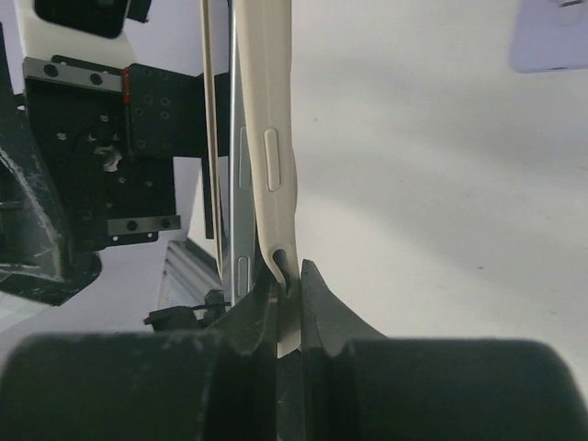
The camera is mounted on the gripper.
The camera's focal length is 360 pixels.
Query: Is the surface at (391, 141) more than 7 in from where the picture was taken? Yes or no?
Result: yes
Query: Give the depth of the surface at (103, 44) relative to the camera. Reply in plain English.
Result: It's 7.8 in away.
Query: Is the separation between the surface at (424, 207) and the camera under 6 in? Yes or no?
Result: no
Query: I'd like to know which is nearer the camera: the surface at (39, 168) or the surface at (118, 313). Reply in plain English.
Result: That would be the surface at (39, 168).
